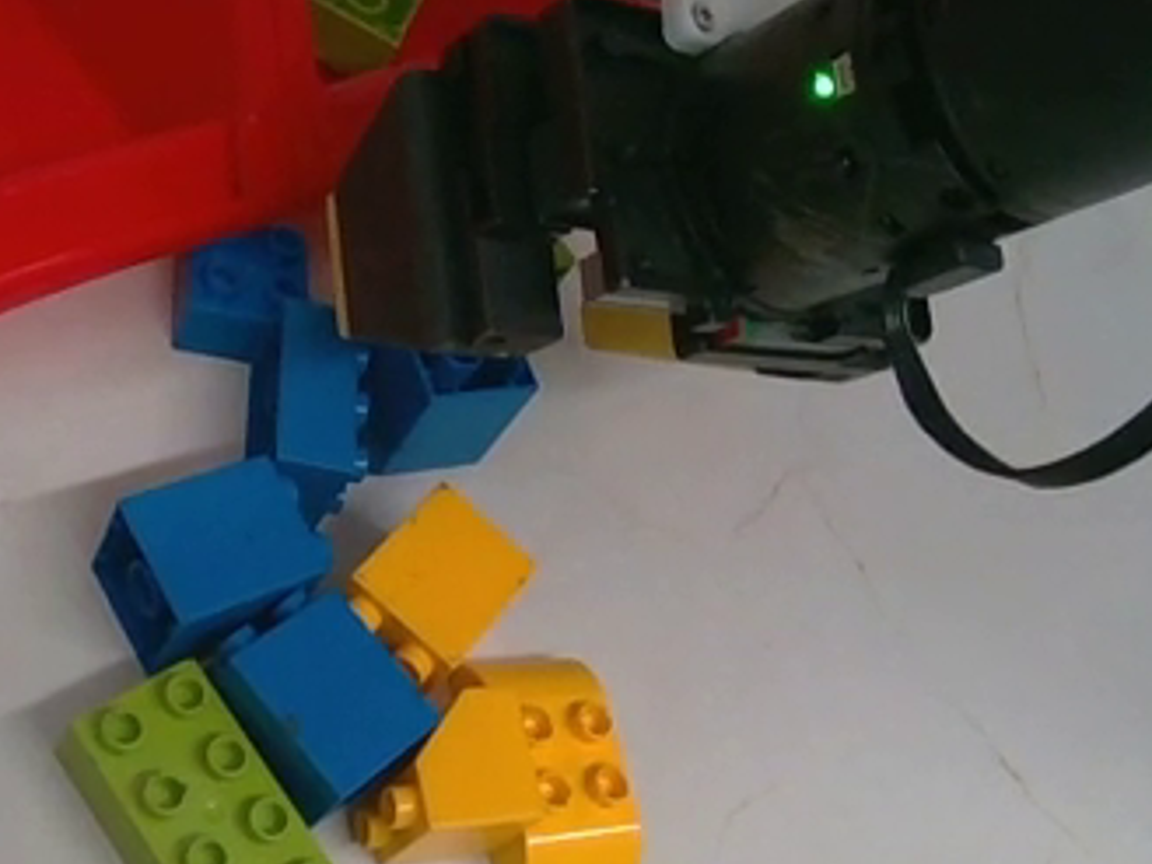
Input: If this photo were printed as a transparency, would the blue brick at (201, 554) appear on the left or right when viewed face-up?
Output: Left.
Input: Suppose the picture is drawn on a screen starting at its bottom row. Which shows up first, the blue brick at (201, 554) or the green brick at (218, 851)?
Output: The green brick.
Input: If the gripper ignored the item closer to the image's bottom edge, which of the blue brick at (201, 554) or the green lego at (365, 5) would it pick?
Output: The green lego.
